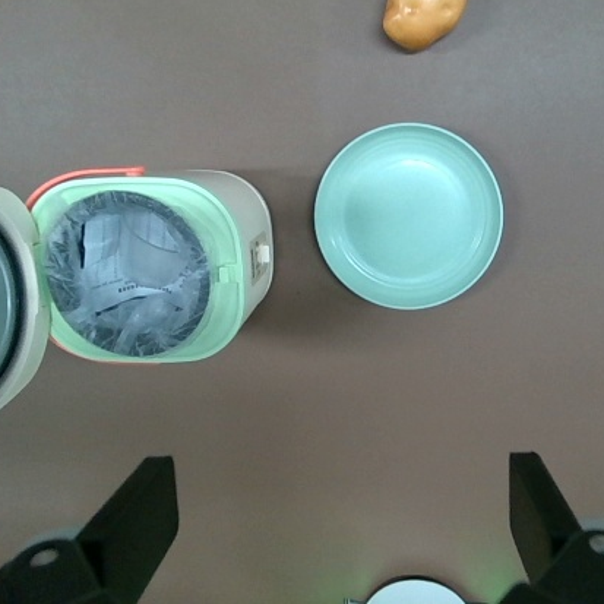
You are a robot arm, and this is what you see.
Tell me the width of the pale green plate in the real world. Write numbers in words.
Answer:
twenty centimetres
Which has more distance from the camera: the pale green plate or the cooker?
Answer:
the pale green plate
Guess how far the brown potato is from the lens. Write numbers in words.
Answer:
fifty-two centimetres
